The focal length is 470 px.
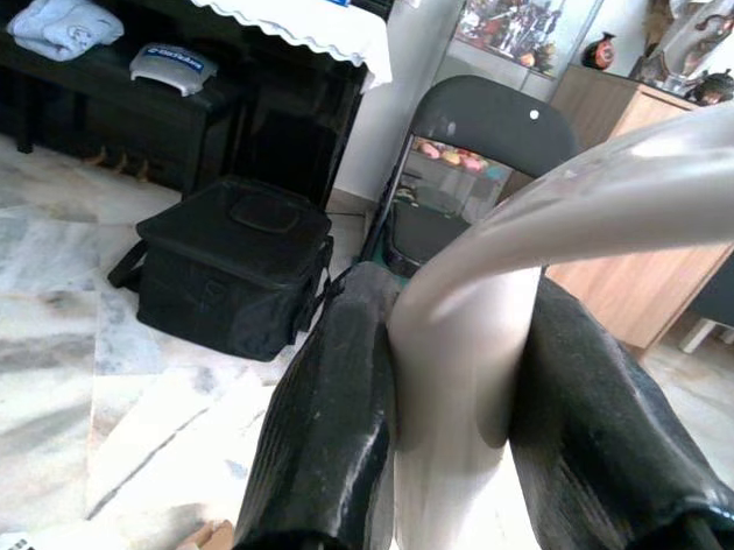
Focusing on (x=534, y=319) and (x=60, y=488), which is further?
(x=60, y=488)

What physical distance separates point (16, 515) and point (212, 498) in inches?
10.51

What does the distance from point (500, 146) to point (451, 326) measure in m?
1.096

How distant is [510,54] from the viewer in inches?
58.48

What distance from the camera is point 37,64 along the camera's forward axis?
3.403 feet

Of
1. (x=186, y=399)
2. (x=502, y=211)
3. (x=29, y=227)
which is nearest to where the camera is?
(x=502, y=211)

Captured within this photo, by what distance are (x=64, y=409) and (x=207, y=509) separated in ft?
1.011

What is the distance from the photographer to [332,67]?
113.2 centimetres

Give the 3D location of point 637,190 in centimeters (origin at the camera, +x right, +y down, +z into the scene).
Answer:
(3.6, -1.1, 6.3)

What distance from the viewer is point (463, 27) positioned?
1.451m

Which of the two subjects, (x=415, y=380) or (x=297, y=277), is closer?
(x=415, y=380)

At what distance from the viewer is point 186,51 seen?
1149 millimetres

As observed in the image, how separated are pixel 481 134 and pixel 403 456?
1.073 m

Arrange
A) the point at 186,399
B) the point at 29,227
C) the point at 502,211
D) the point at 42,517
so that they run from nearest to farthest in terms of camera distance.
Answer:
the point at 502,211, the point at 42,517, the point at 186,399, the point at 29,227

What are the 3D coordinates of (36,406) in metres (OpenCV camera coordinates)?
(-0.566, 0.225, 0.808)

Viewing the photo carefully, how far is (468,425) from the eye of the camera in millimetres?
72

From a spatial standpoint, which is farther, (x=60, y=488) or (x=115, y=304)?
(x=115, y=304)

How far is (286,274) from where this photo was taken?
95.8 cm

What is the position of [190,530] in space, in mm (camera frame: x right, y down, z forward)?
(-275, 398, 738)

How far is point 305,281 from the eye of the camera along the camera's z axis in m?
1.005

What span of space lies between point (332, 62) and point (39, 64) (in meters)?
0.655

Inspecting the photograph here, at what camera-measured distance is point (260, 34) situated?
111.9cm
